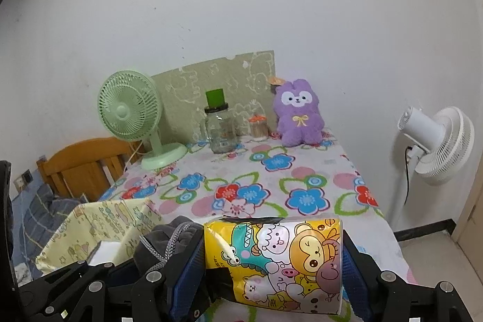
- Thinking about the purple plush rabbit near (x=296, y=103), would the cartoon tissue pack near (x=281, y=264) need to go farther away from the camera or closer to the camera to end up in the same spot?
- farther
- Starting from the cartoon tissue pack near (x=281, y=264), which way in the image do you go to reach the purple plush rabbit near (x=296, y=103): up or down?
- up
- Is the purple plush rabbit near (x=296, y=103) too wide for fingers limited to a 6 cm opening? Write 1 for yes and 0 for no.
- 1
